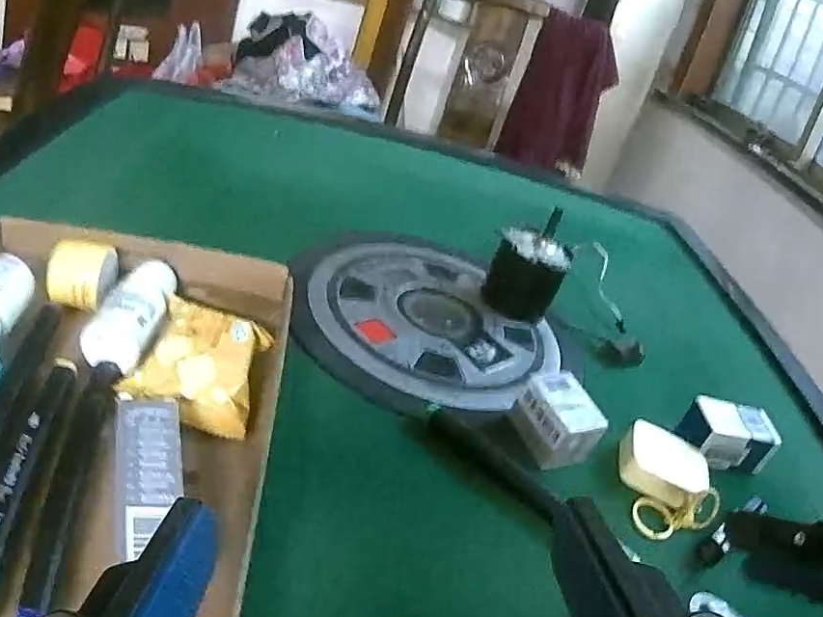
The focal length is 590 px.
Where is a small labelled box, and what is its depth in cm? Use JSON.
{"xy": [555, 416], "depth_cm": 31.0}
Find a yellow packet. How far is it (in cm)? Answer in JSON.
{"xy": [201, 360], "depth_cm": 27.2}
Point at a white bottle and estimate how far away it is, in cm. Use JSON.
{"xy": [131, 316], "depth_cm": 27.2}
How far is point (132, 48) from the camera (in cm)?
192.6
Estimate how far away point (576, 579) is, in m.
0.10
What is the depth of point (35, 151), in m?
0.47
